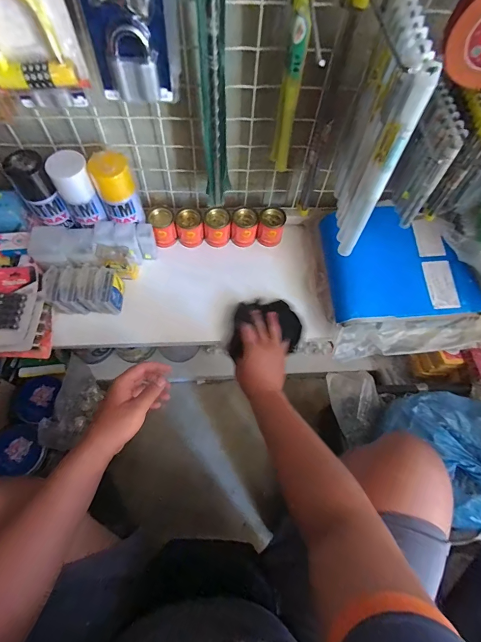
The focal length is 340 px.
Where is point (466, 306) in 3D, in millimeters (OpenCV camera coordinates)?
(428, -28, 638)

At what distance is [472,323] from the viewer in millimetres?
670

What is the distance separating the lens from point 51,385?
808mm

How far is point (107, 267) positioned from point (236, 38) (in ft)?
1.412

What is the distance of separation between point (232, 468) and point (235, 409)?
0.514 feet

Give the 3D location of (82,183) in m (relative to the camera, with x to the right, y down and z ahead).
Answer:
(-0.267, -0.232, 0.570)

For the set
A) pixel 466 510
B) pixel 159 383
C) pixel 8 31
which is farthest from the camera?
pixel 466 510

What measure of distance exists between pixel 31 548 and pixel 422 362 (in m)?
0.887

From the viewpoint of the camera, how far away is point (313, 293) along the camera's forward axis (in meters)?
0.707

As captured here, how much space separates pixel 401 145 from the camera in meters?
0.378

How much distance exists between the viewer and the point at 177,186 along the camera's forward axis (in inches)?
28.04

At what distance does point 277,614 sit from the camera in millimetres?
423

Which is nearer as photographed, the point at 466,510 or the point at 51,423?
the point at 466,510

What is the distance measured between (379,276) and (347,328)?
12.2 cm

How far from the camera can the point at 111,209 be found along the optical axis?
0.611 meters

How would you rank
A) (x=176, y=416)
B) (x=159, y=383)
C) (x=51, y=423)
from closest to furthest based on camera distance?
(x=159, y=383)
(x=51, y=423)
(x=176, y=416)

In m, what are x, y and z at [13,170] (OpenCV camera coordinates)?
(-0.369, -0.244, 0.546)

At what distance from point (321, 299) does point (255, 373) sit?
0.225 metres

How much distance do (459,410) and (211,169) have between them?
2.217 ft

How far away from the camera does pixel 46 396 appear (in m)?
0.797

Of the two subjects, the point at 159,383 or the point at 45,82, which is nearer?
the point at 45,82

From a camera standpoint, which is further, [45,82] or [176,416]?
[176,416]

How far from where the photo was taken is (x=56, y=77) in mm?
379
